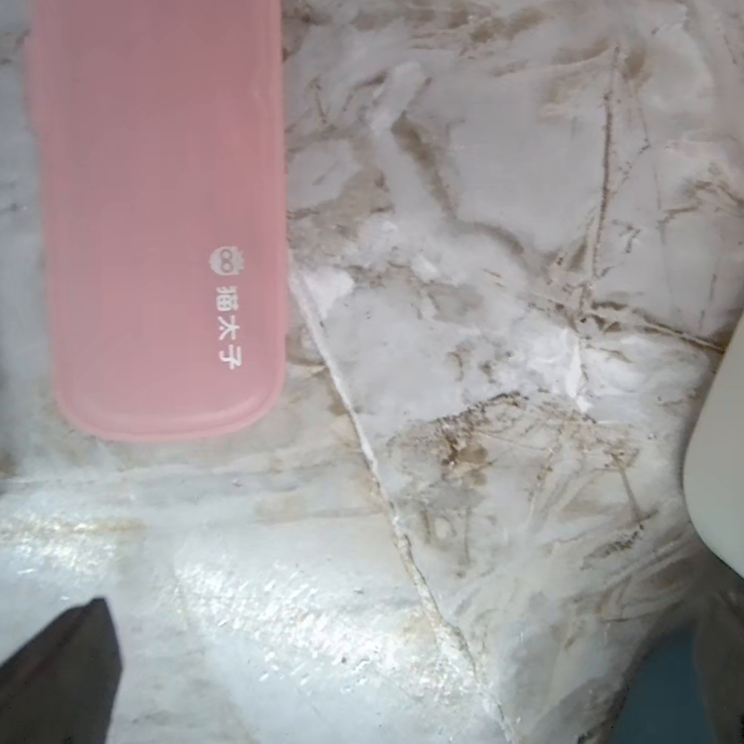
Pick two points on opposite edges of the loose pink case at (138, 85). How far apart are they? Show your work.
Real span ≈ 7.7 cm
Edge pixels: (29, 89), (283, 81)
Apparent span = √((283 - 29)² + (89 - 81)²) = 254 px
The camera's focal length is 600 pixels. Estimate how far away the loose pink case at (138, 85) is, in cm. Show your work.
Depth = focal length × real span / apparent span = 600 × 7.7 / 254 = 18.2 cm
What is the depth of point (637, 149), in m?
0.252
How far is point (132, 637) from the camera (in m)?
0.216
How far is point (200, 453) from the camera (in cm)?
21.8
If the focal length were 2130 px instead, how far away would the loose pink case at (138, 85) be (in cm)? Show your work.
Depth = focal length × real span / apparent span = 2130 × 7.7 / 254 = 64.6 cm
